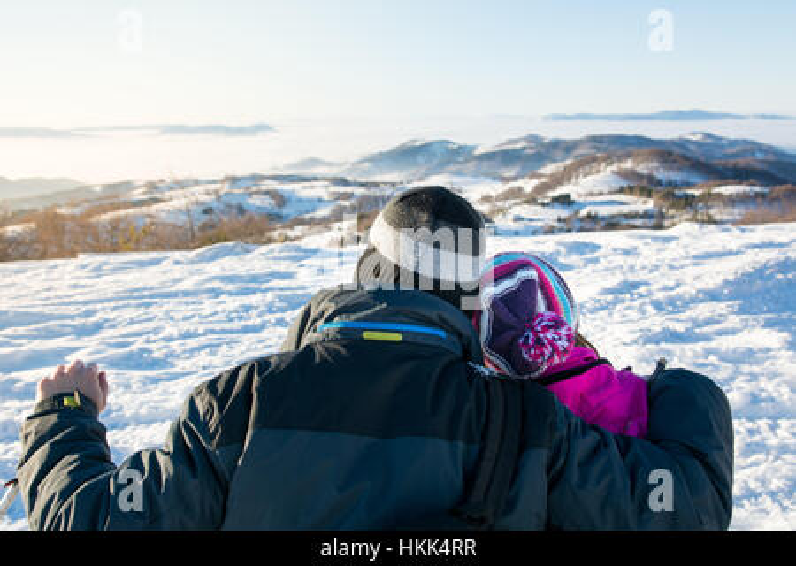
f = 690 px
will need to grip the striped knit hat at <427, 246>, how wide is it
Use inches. 8.2 inches
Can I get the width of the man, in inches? 19.1 inches
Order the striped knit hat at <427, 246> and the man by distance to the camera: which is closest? the man
